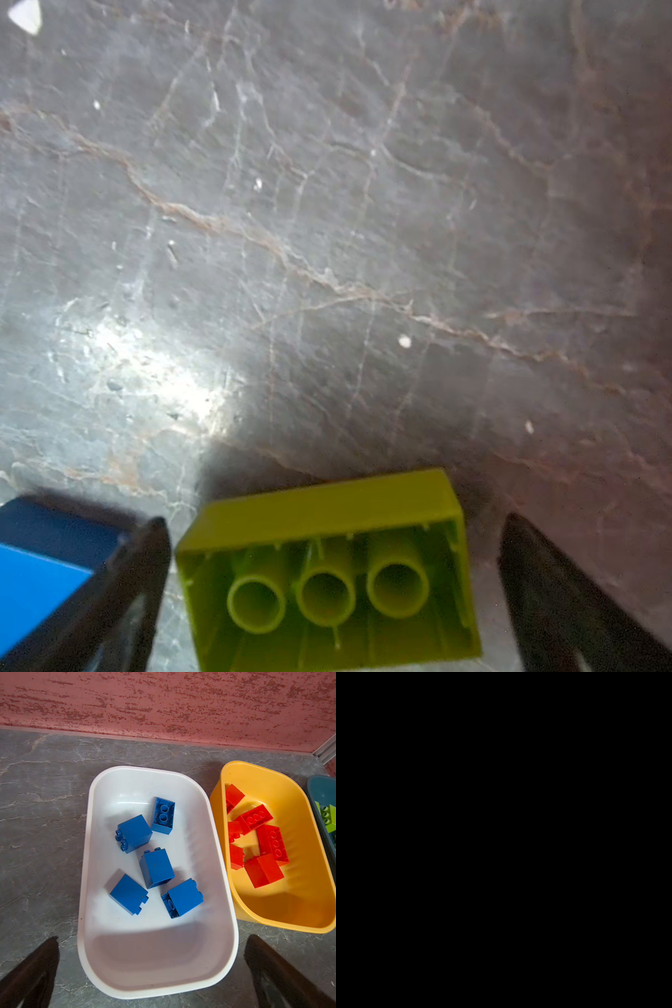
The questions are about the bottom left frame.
Question: How far is the white tub at column 156, row 959 from the end effector fingertips, in centimeters?
Answer: 16.3 centimeters

Question: What is the projected distance from the fingertips to the red bricks at column 272, row 843 along the approach direction, in centimeters?
Answer: 21.9 centimeters

Question: The yellow-orange tub at column 293, row 902: nearer than 60 centimeters to the end effector's fingertips? (Y/N)
Answer: Y

Question: Camera view: the red bricks at column 272, row 843 left or right of the gripper?
Answer: right

